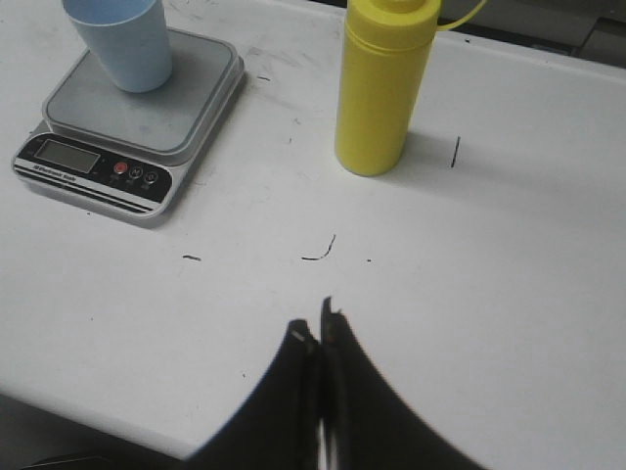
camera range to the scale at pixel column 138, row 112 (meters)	0.430
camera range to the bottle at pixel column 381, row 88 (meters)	0.346
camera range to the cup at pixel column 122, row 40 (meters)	0.374
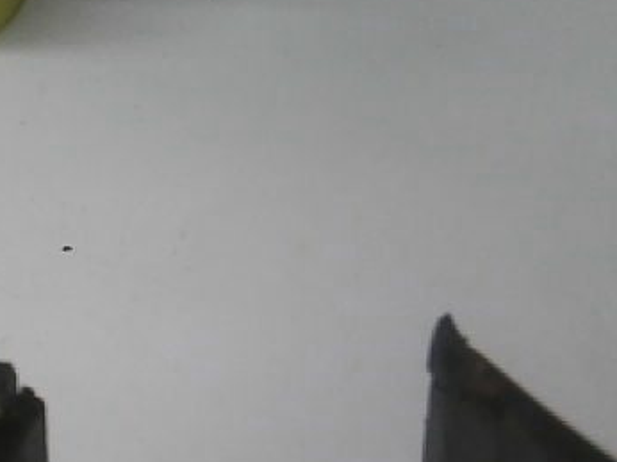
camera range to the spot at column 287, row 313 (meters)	0.311
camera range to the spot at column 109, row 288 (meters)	0.304
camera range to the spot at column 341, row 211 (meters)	0.329
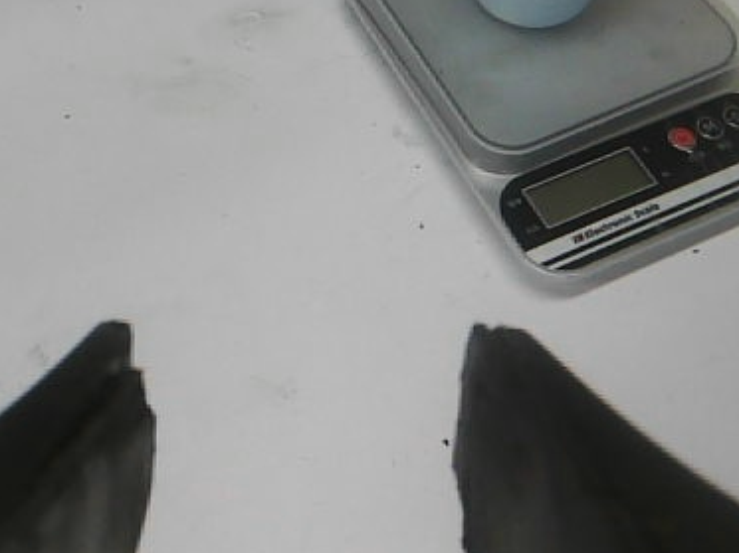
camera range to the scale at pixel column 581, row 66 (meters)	0.427
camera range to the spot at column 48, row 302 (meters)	0.405
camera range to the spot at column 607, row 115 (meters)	0.416
